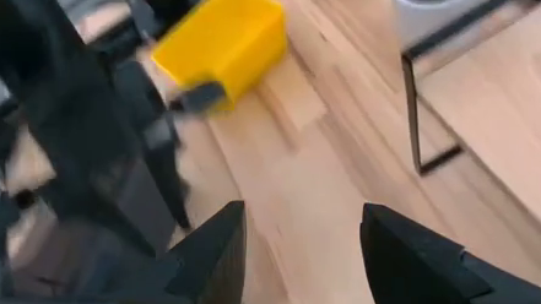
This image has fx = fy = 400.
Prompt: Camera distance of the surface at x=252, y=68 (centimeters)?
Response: 50.3 cm

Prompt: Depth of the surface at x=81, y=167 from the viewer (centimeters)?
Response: 24.4 cm

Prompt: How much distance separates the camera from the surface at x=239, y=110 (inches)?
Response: 20.2 in

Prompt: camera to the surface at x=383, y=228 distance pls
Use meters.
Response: 0.090 m

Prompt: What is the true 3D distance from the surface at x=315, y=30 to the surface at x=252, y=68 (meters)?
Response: 0.106 m

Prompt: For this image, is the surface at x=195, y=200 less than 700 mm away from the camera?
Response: yes

